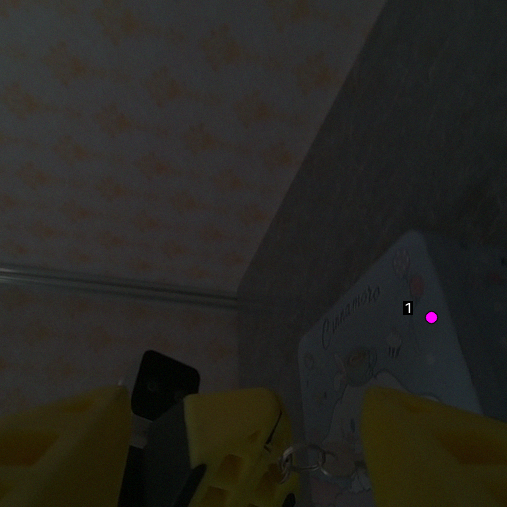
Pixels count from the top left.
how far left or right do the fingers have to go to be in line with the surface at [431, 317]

right 0.090 m

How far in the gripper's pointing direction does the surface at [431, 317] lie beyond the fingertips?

0.096 m

